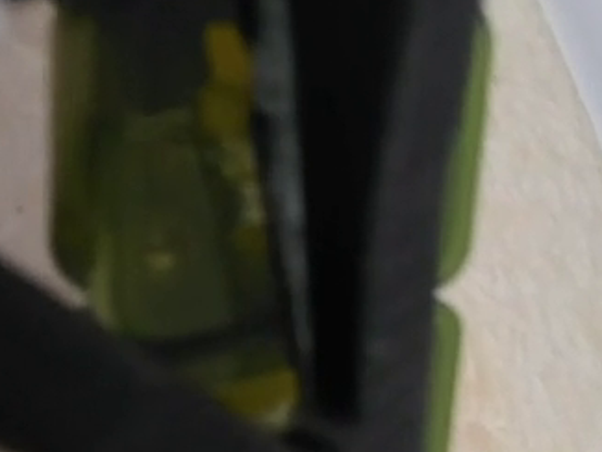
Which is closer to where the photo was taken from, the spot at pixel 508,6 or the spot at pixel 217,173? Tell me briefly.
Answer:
That would be the spot at pixel 217,173.
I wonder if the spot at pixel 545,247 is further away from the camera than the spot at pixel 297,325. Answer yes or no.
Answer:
yes
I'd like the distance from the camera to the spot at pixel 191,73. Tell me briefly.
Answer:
I'd estimate 70 mm.
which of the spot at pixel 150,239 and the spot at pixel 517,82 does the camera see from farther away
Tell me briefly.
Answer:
It would be the spot at pixel 517,82.
